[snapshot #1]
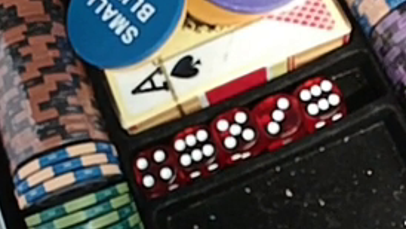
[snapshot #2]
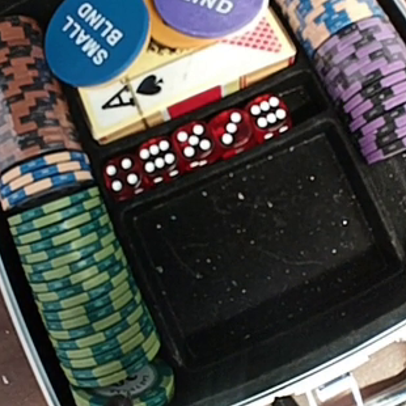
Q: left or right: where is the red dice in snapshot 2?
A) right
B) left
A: A) right
